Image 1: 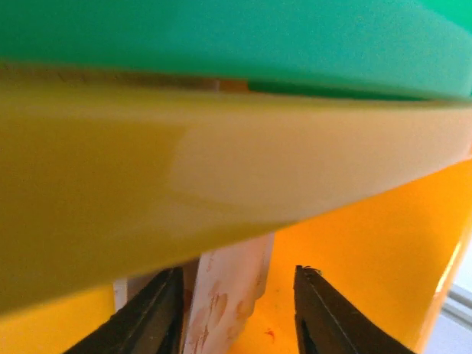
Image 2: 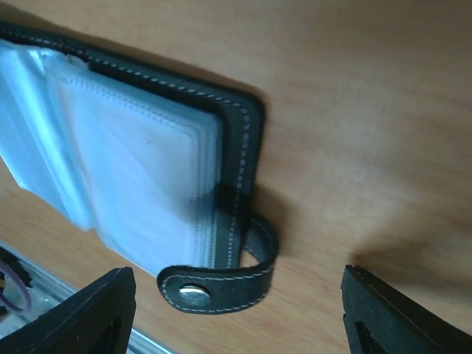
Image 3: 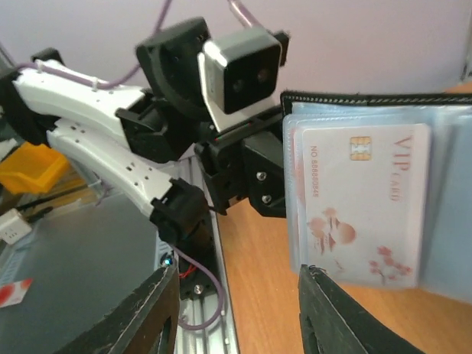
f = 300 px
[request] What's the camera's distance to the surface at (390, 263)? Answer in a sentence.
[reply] The range from the camera to the surface at (390, 263) is 15.0 centimeters.
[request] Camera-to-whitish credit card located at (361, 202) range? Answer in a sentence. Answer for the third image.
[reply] Relative to the camera, the whitish credit card located at (361, 202) sits at a depth of 14.6 centimeters.
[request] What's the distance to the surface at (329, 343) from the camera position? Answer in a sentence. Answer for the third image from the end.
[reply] The surface at (329, 343) sits 6.5 centimeters from the camera.
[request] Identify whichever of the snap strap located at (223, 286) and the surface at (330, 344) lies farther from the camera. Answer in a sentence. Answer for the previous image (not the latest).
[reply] Between the snap strap located at (223, 286) and the surface at (330, 344), the object deeper in the scene is the surface at (330, 344).
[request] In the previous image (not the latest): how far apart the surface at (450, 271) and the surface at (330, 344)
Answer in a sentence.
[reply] The actual distance between the surface at (450, 271) and the surface at (330, 344) is close to 7.4 centimeters.
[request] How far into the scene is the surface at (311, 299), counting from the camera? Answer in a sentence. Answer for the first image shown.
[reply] The distance from the camera to the surface at (311, 299) comes out to 7.8 centimeters.
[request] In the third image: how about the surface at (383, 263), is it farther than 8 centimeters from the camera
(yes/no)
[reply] Yes
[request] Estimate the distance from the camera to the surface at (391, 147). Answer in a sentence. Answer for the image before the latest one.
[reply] The scene depth at the surface at (391, 147) is 6.7 centimeters.
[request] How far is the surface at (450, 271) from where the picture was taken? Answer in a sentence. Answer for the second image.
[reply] Measured from the camera, the surface at (450, 271) is 7.9 centimeters away.
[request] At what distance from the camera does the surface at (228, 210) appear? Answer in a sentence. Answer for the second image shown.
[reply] In camera coordinates, the surface at (228, 210) has a depth of 9.8 centimeters.
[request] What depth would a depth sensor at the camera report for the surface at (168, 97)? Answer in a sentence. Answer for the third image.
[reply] The scene depth at the surface at (168, 97) is 26.4 centimeters.
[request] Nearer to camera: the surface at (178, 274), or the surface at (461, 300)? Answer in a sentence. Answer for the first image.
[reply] From the camera's viewpoint, the closer of the surface at (178, 274) and the surface at (461, 300) is the surface at (178, 274).
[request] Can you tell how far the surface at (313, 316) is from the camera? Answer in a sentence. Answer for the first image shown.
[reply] The surface at (313, 316) sits 7.7 centimeters from the camera.
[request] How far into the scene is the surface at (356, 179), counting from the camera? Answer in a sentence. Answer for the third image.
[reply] The distance between the lens and the surface at (356, 179) is 14.3 centimeters.
